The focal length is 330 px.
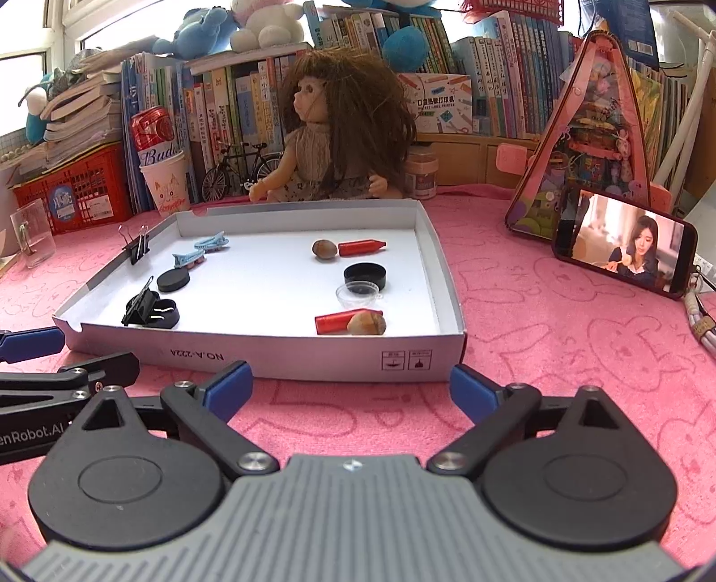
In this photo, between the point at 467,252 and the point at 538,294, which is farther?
the point at 467,252

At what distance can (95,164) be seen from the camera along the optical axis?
0.448 m

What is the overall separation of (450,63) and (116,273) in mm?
566

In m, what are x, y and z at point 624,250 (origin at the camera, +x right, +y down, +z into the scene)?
(0.270, -0.034, 0.251)

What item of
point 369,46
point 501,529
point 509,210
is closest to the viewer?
point 501,529

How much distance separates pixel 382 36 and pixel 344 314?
1.591 feet

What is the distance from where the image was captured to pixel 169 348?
179mm

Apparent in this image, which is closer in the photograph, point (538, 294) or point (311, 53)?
point (538, 294)

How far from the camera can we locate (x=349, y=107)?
34.5 cm

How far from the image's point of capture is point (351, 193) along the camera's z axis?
0.414 metres

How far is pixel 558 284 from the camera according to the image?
25.7cm

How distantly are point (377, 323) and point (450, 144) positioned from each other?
0.375 meters

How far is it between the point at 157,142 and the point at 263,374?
423 millimetres

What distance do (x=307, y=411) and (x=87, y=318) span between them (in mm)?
213

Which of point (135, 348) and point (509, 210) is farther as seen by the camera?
point (509, 210)

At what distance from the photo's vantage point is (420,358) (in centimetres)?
16.9

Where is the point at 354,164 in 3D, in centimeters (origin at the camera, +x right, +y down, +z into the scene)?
(0.1, -14.8, 39.2)

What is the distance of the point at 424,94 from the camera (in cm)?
43.6

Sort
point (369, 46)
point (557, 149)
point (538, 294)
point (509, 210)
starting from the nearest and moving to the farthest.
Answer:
point (538, 294), point (557, 149), point (509, 210), point (369, 46)

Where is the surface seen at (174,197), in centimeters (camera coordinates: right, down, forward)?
(-28.3, -13.9, 46.2)

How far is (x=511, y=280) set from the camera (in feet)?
0.880

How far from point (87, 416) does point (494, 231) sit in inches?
15.40

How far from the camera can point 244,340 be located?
16.9cm
